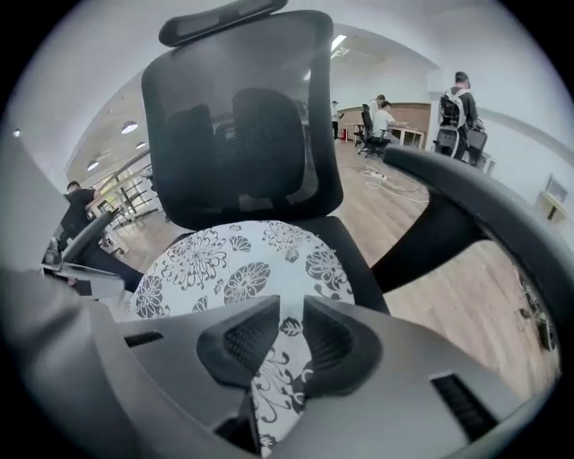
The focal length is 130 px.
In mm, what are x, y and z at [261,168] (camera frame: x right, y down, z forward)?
(-58, -126, 262)

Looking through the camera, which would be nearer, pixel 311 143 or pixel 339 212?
pixel 311 143

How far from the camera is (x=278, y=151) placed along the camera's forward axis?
245 millimetres

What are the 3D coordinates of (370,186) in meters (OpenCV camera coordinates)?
(0.914, -0.501, 1.356)

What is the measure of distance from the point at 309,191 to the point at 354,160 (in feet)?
8.46

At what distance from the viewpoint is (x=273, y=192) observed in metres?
0.29

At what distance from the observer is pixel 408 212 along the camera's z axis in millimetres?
943

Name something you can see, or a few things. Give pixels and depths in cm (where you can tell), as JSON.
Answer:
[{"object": "cushion", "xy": [230, 270]}, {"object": "backrest", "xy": [242, 134], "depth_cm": 22.9}]

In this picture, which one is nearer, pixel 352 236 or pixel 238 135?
pixel 238 135

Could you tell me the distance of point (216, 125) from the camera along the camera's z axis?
217 mm

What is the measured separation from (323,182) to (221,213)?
0.25 meters

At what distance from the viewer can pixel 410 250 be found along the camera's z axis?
0.14 m

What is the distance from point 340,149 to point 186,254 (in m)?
3.89

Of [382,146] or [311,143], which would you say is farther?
[382,146]

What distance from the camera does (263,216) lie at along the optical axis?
0.32 metres

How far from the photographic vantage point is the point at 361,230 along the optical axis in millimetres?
863

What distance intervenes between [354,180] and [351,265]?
1.60 metres

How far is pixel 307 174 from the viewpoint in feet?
0.87
